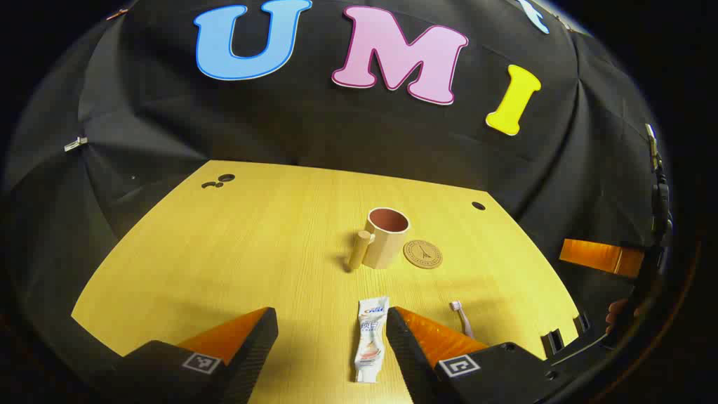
Question: How far is point (499, 196) from me, looking through this camera, in centimeters?
Answer: 82.3 cm

Question: What's the straight distance from point (382, 153) over to point (471, 140), in centimeters?
Answer: 30.5 cm

Question: Which of these two is further from the camera: point (316, 50), point (280, 171)?
Answer: point (280, 171)

